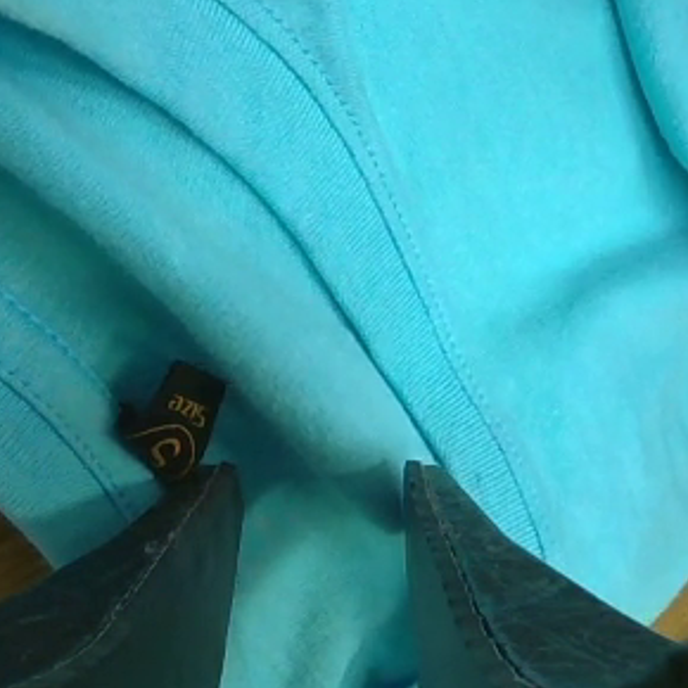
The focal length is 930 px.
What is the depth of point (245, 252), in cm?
13.2
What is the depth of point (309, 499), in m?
0.155
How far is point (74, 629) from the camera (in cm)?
8.1
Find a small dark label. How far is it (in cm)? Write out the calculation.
Pixel: (169, 418)
Edge pixels: (136, 457), (219, 379)
Size in the image = sqrt((219 - 136)^2 + (457 - 379)^2) = 114 px
Physical size ≈ 1.6 cm
Depth = focal length * physical size / size in the image = 930 * 1.6 / 114 = 13.1 cm
